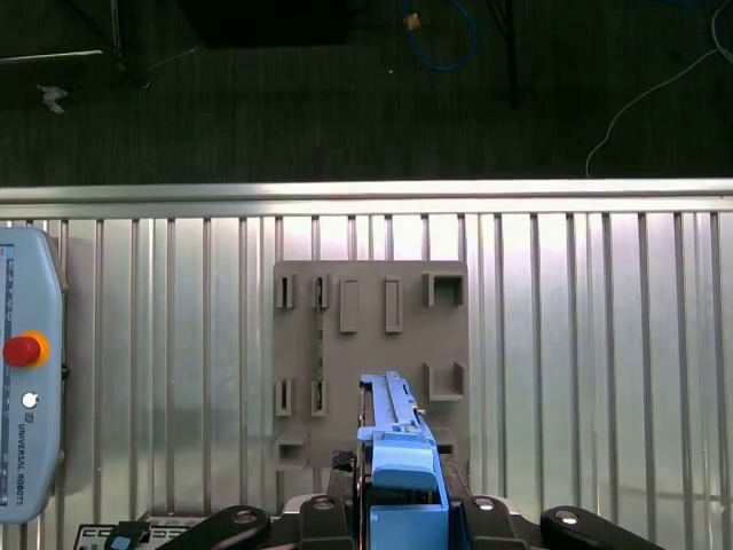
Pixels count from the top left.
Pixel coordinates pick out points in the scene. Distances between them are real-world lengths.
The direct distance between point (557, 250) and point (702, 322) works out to 180 millimetres.
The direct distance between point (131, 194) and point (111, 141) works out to 1012 millimetres.
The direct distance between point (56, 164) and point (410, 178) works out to 1039 millimetres.
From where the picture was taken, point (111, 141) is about 1319 millimetres away.
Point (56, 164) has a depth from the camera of 1317 millimetres.
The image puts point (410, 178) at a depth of 1313 millimetres.
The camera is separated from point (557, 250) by 493 millimetres.
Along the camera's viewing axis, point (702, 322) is 493 millimetres out.
